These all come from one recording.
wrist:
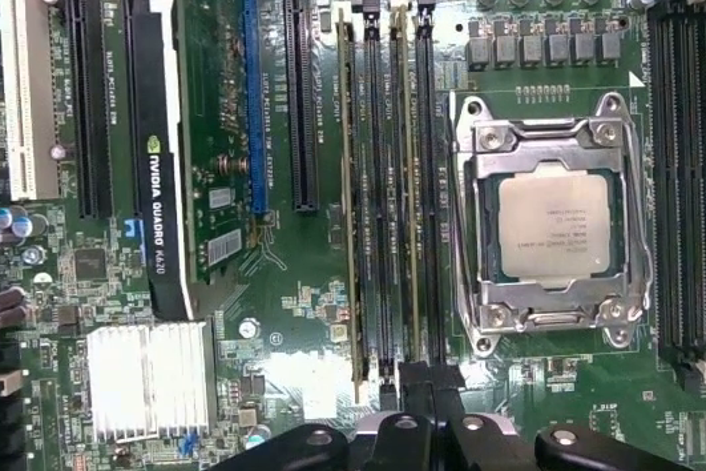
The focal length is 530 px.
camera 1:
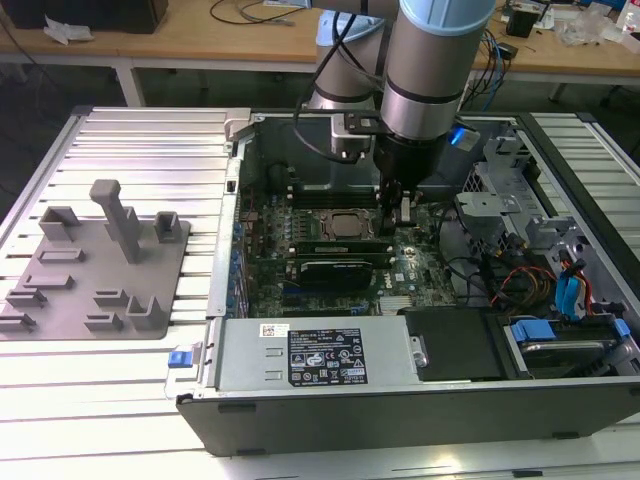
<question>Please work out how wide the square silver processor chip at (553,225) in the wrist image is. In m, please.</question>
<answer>0.044 m</answer>
